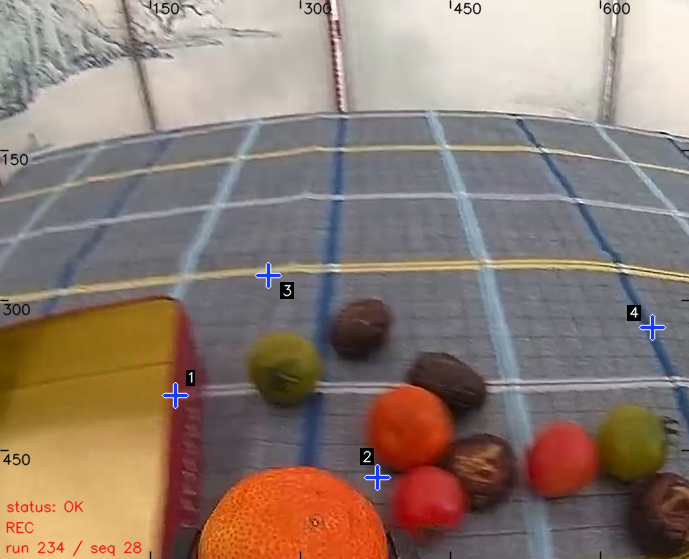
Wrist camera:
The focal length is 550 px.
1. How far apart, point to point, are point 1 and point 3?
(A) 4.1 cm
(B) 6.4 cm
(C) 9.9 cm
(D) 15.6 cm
(D)
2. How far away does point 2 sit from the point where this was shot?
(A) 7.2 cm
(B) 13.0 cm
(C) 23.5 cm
(C)
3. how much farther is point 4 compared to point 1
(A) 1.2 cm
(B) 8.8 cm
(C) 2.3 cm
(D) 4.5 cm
(B)
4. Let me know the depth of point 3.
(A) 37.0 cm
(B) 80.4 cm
(A)
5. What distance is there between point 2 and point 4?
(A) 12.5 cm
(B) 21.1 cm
(B)
